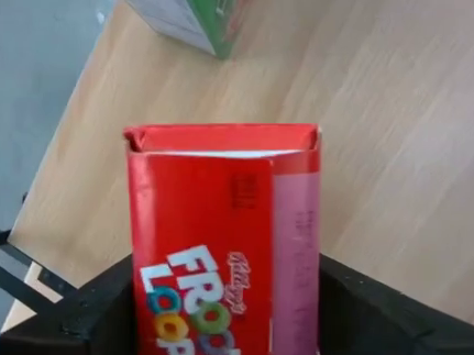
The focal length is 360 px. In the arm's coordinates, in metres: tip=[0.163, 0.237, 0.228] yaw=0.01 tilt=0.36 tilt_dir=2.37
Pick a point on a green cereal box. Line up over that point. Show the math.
Green cereal box: at (201, 22)
Going straight down, the gripper lands at: (226, 263)
Error right in the image ≈ -0.013 m
Error up in the image ≈ 0.081 m
Image right, in the arm's axes = (cos(yaw), sin(yaw)) = (cos(0.01), sin(0.01)) = (1.000, 0.010)
Image up, in the arm's axes = (-sin(yaw), cos(yaw)) = (-0.010, 1.000)
Move = error right * image right + error up * image up = -0.013 * (1.000, 0.010) + 0.081 * (-0.010, 1.000) = (-0.014, 0.081) m
Goal = tip + move = (0.163, 0.237) + (-0.014, 0.081) = (0.149, 0.318) m
Distance to move = sqrt((-0.014)^2 + 0.081^2) = 0.082 m
Lined up before moving (within 0.02 m)? 0.082 >= 0.02, so no
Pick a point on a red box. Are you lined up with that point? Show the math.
Red box: at (226, 177)
Going straight down, the gripper lands at: (226, 263)
Error right in the image ≈ 0.006 m
Error up in the image ≈ 0.027 m
Image right, in the arm's axes = (cos(yaw), sin(yaw)) = (cos(0.01), sin(0.01)) = (1.000, 0.010)
Image up, in the arm's axes = (-sin(yaw), cos(yaw)) = (-0.010, 1.000)
Move = error right * image right + error up * image up = 0.006 * (1.000, 0.010) + 0.027 * (-0.010, 1.000) = (0.006, 0.027) m
Goal = tip + move = (0.163, 0.237) + (0.006, 0.027) = (0.169, 0.264) m
Distance to move = sqrt(0.006^2 + 0.027^2) = 0.028 m
Lined up (within 0.02 m)? 0.028 >= 0.02, so no
